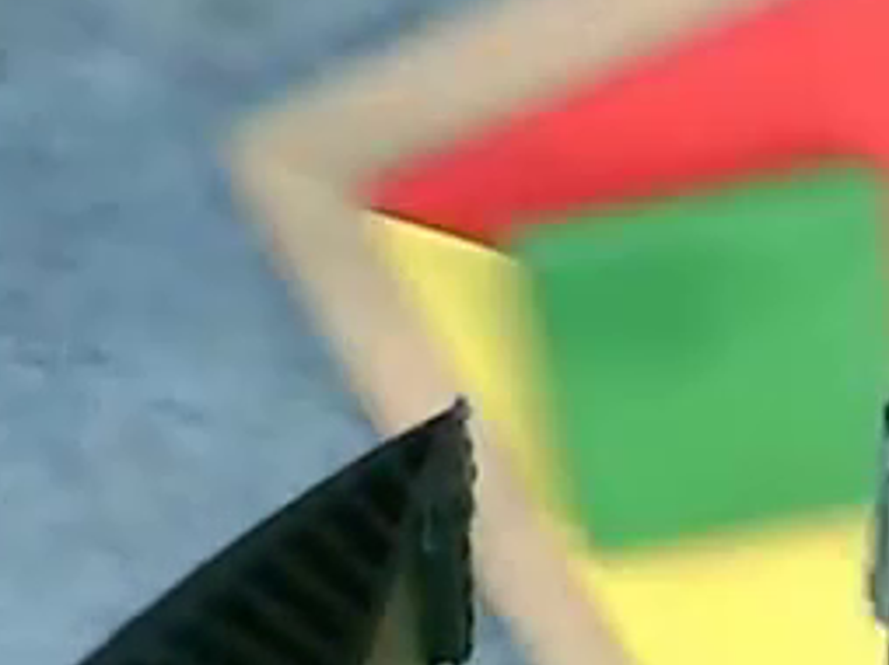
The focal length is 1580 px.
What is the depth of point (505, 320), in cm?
15.4
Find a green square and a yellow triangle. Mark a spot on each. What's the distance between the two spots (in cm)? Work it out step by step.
Green square: at (719, 327), depth ≈ 14.5 cm
Yellow triangle: at (757, 645), depth ≈ 16.6 cm
Offset across the image ≈ 3.5 cm
Depth offset = 16.6 − 14.5 = 2.1 cm
Straight-line distance = √(offset across the image² + depth offset²) = √(3.5² + 2.1²) = 4.1 cm
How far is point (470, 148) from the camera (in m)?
0.149
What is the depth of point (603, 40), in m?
0.145
